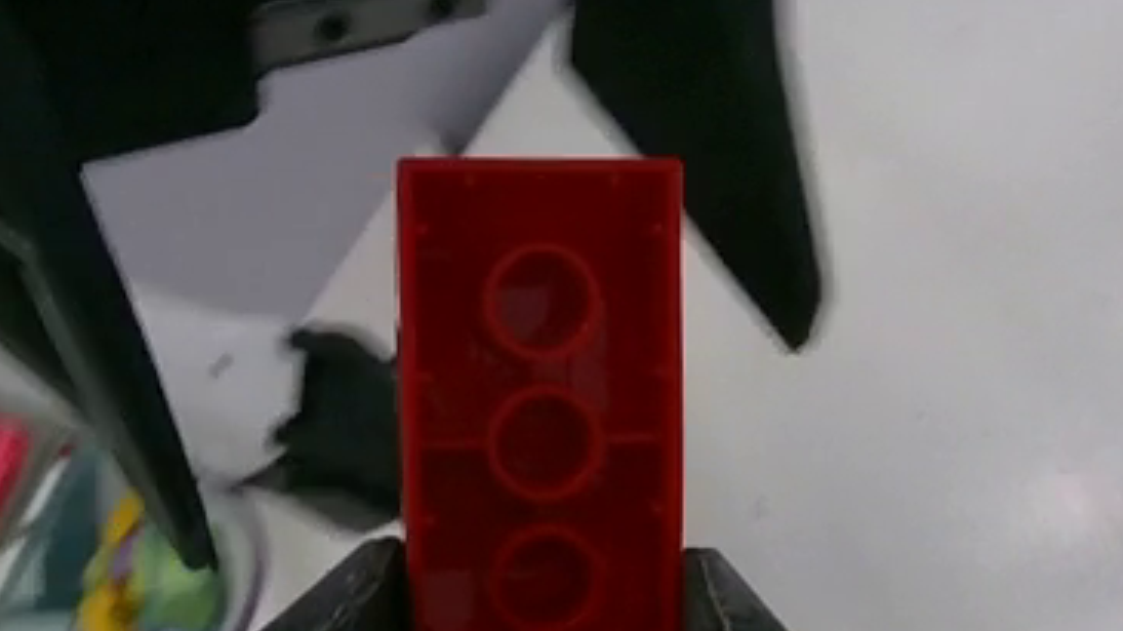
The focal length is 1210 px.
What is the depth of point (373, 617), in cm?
12.2
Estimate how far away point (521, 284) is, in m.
0.137
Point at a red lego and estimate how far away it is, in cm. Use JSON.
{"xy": [539, 263], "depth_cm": 13.7}
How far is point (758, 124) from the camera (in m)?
0.169
